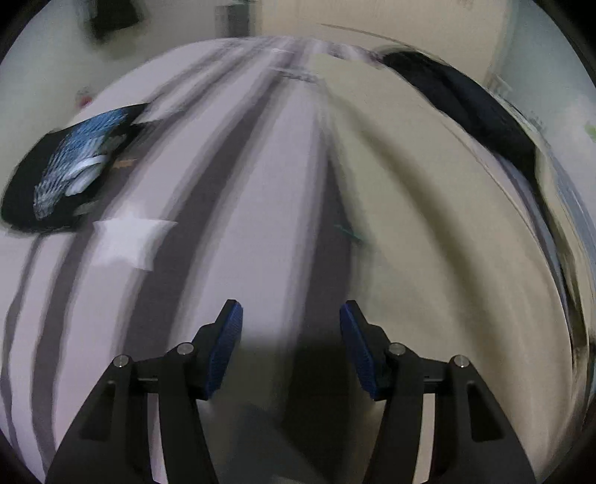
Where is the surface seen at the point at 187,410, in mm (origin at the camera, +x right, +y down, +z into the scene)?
(-29, 46, 45)

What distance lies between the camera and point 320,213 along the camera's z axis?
158mm

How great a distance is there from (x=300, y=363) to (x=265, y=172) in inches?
5.50

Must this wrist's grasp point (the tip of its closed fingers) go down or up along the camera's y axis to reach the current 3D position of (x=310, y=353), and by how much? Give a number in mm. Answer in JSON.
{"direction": "down", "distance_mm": 24}

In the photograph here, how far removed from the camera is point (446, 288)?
0.133m

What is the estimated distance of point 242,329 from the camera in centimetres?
11.4

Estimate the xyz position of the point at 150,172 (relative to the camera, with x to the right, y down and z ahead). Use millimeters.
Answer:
(-131, -64, 174)

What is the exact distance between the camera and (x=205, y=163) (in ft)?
0.595

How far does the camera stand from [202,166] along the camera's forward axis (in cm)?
17.9

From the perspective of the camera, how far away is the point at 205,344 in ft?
0.252

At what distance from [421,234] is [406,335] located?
0.079 meters

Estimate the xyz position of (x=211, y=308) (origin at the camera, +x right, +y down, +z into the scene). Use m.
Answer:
(-0.046, 0.037, 0.119)

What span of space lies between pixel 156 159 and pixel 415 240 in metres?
0.239

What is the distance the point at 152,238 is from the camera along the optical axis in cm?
14.0

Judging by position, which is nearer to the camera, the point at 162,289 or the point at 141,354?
the point at 141,354

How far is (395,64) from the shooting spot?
357mm

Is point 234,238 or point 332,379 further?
point 234,238

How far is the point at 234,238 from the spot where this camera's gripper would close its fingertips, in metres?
0.054

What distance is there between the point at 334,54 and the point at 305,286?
0.606 metres

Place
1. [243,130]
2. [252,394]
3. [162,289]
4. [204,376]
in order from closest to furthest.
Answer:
[204,376] < [252,394] < [162,289] < [243,130]

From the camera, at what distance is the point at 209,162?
0.600 ft

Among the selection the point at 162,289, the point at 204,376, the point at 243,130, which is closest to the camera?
the point at 204,376

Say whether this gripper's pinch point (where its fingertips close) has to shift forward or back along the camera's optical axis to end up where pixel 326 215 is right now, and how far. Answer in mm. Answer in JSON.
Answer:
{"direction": "forward", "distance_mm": 27}

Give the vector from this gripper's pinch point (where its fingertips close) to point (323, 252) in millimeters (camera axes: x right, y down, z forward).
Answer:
(20, -29, 12)

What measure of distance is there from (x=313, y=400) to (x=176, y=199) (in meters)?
0.164

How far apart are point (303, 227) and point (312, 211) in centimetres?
1.5

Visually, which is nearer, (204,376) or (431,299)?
(204,376)
